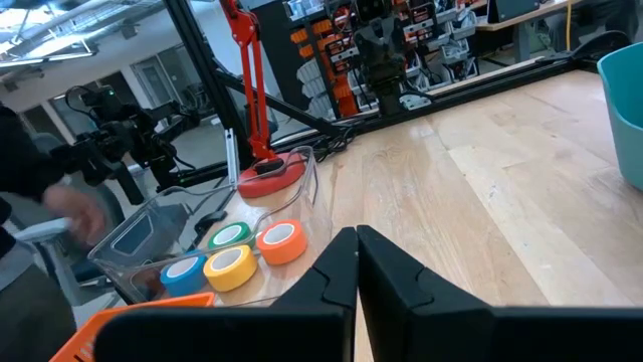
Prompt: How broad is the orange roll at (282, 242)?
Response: Just about 5.7 cm.

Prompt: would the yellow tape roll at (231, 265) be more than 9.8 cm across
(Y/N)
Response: N

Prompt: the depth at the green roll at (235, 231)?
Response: 47.0 cm, roughly.

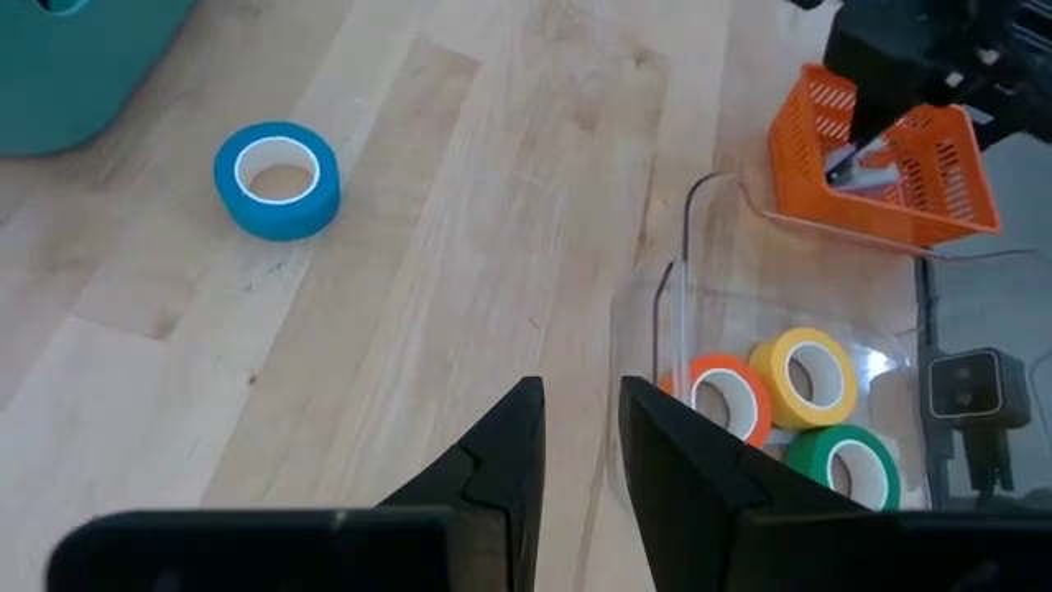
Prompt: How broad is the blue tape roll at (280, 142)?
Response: Just about 6.0 cm.

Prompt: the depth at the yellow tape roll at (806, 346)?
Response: 33.3 cm, roughly.

